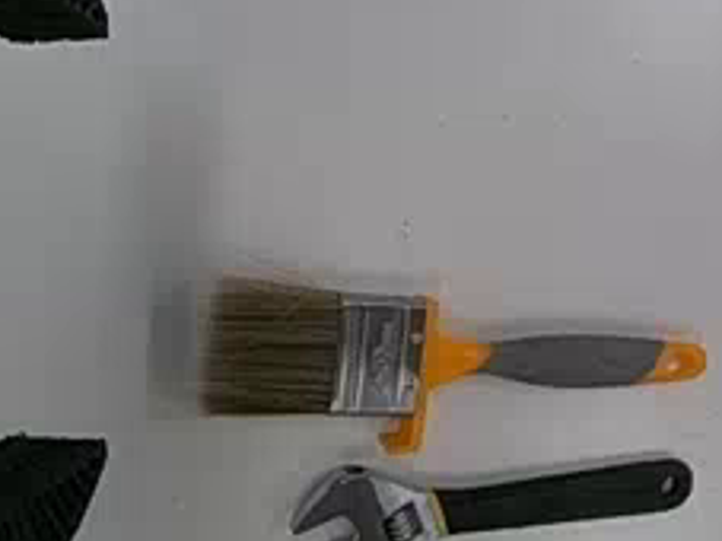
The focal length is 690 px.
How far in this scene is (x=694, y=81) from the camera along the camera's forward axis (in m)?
0.305

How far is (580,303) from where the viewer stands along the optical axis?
310mm

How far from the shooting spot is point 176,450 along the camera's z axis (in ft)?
0.906

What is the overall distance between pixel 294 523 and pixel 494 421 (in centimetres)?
9.7

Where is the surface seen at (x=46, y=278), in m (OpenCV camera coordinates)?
(-0.115, 0.003, 0.252)

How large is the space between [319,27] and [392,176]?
0.065 m

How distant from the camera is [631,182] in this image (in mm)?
306

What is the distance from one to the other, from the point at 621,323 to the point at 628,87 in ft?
0.348

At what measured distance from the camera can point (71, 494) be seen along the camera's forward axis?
0.616ft

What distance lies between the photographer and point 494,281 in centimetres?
29.8

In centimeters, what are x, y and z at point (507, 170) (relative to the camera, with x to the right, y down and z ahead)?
(6.2, -4.3, 29.0)

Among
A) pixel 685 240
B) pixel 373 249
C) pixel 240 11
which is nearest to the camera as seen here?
pixel 240 11

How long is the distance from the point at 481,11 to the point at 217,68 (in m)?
0.109

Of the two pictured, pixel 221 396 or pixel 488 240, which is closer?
pixel 221 396

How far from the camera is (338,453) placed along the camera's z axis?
29.4 cm

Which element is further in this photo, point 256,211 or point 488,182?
point 488,182

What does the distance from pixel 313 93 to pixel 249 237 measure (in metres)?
0.061

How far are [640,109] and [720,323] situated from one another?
0.112m

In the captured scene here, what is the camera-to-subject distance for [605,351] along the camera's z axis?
30.2 centimetres

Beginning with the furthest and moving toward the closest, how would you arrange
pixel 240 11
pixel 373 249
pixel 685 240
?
pixel 685 240, pixel 373 249, pixel 240 11

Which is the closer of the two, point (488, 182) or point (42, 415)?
point (42, 415)

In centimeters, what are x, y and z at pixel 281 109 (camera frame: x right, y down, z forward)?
(-3.0, -6.2, 26.3)

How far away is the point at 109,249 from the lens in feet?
0.841
